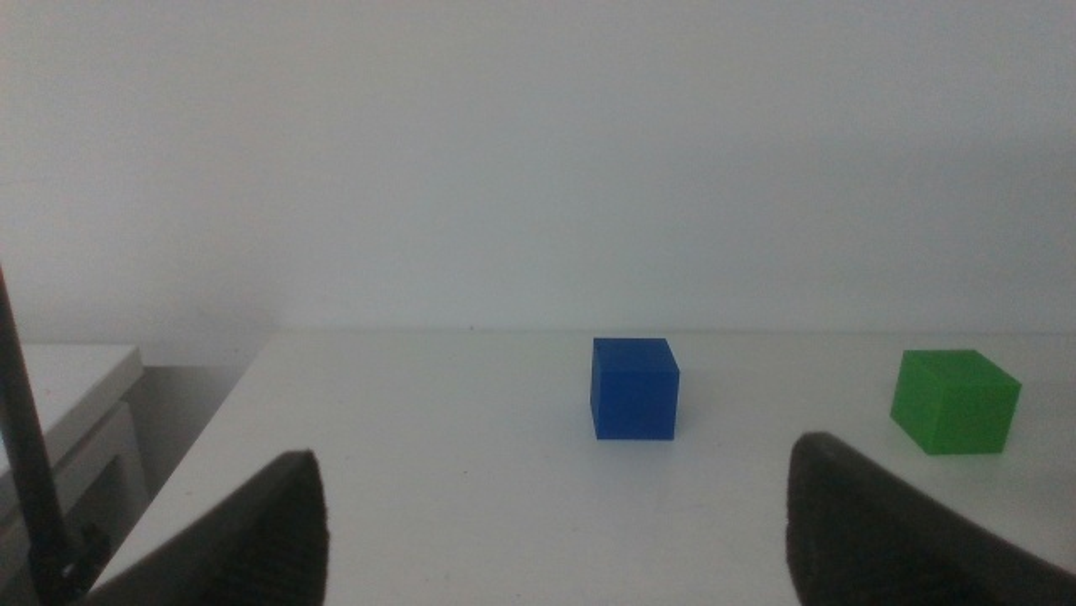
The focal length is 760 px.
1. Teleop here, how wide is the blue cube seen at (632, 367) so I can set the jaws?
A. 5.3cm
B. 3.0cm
A
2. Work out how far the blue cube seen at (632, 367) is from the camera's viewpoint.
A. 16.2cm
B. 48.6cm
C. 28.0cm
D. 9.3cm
B
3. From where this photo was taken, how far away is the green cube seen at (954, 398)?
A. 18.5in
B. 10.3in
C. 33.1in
A
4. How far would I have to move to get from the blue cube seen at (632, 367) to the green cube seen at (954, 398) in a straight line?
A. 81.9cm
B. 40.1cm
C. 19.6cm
C
